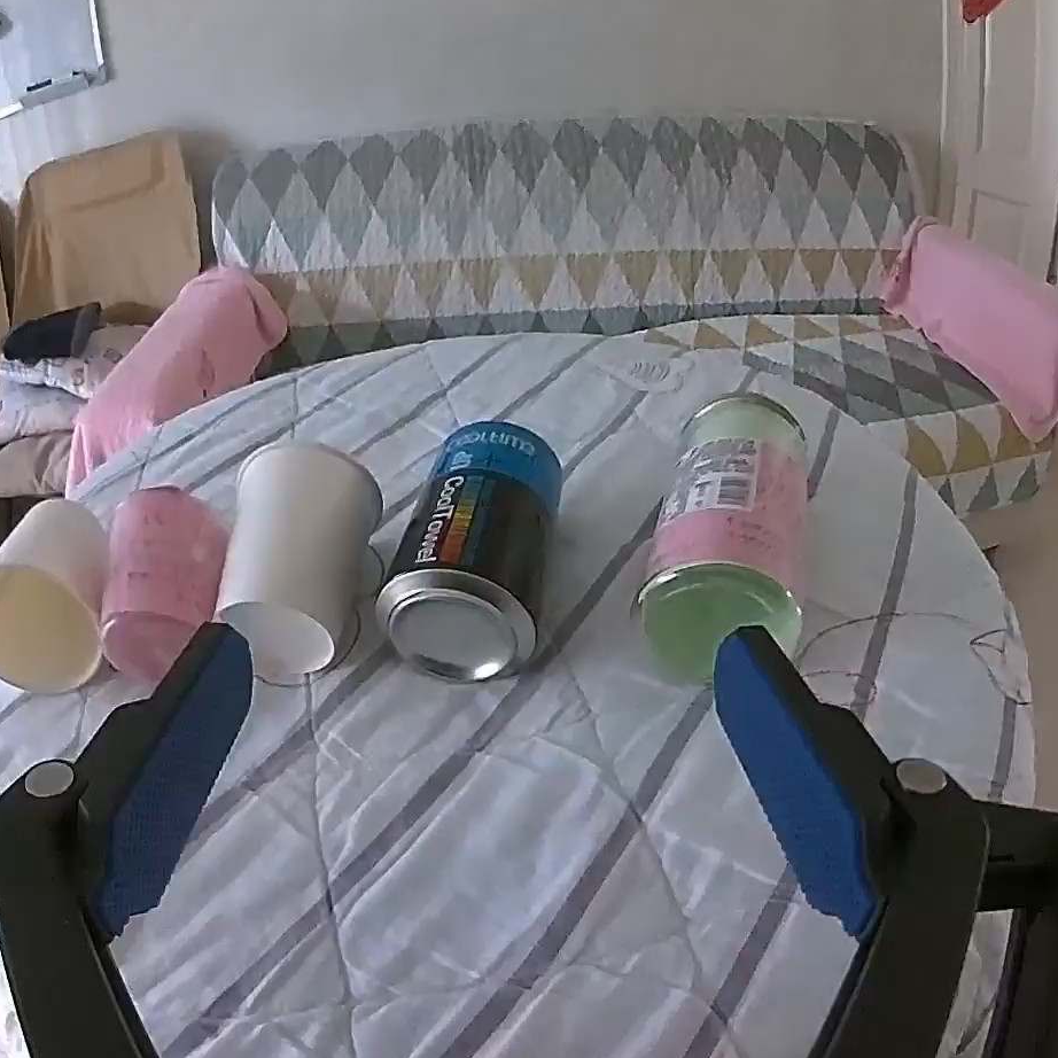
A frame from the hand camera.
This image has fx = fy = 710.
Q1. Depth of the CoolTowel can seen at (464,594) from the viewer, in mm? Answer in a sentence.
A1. From the lens, the CoolTowel can seen at (464,594) is about 250 mm away.

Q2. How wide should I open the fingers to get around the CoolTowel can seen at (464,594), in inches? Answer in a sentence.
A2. Side to side, the width of the CoolTowel can seen at (464,594) is about 2.2 in.

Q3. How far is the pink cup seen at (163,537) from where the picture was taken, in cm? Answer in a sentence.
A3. The camera sees the pink cup seen at (163,537) at a depth of 28.0 cm.

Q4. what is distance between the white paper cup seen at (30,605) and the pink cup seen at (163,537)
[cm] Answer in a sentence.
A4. Going straight from the white paper cup seen at (30,605) to the pink cup seen at (163,537) covers 7.3 cm.

